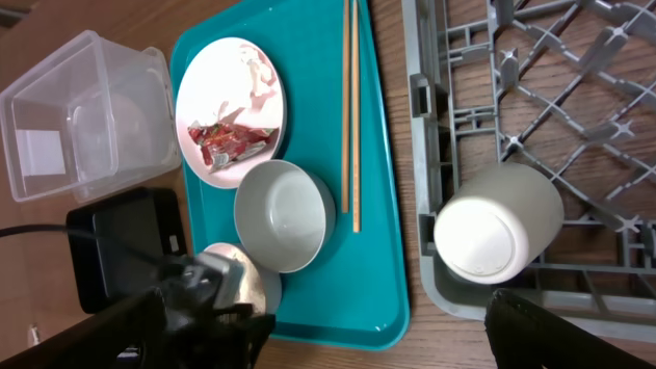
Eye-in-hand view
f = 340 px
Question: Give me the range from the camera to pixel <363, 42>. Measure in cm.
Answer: 34.3 centimetres from the camera.

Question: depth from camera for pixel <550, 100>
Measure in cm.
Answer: 27.1 centimetres.

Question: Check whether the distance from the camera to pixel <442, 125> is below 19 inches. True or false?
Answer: True.

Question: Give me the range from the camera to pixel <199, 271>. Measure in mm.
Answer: Estimated at 284 millimetres.

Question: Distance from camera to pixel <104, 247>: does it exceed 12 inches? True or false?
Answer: True.

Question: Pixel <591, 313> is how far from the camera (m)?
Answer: Its depth is about 0.196 metres.

